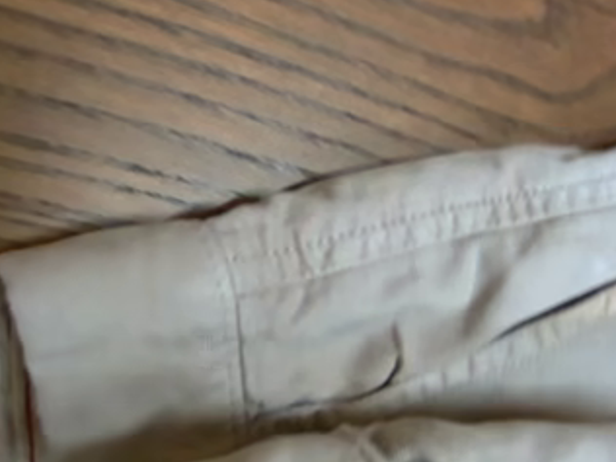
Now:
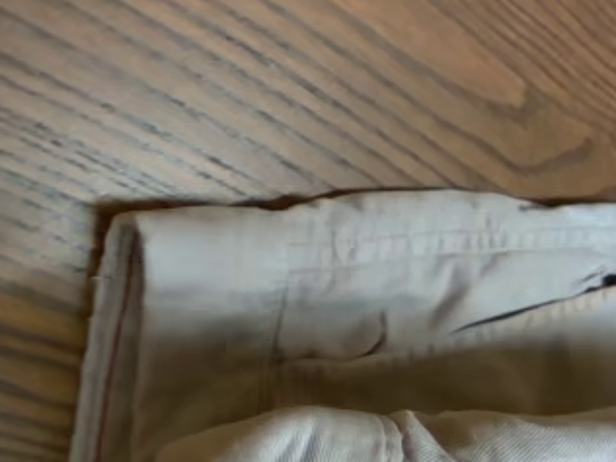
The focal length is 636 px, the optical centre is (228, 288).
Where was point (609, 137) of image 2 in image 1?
out of view
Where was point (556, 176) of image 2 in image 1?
[612, 97]
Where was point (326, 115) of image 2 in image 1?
[274, 82]
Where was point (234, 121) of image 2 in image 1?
[150, 114]
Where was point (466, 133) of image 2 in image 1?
[474, 67]
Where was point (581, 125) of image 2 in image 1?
out of view
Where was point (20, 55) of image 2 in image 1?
out of view
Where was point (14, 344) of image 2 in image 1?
out of view
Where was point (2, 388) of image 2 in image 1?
out of view
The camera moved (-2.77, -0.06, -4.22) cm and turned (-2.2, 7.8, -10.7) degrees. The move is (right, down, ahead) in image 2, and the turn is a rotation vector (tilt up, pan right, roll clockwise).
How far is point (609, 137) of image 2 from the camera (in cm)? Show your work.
Same point in image 1: out of view, so can't triangulate
Depth ≈ 23.1 cm
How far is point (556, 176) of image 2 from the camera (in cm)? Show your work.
Same point in image 1: (612, 97)
Lens distortion: small
Without the rotation = (612, 97) rotated by (2.2, -7.8, 10.7) degrees = (534, 148)
Shift in y = 148 - 176 = -28 px
Pixels from centre = 148 - 288 = -140 px
Depth = (focal length * move down - pixels from centre * move ahead) / shift = (636 * (-0.06) - (-140) * (-4.22)) / (-28) = (-38.16 - 590.8) / (-28) = -628.96 / (-28) = 22.5 cm
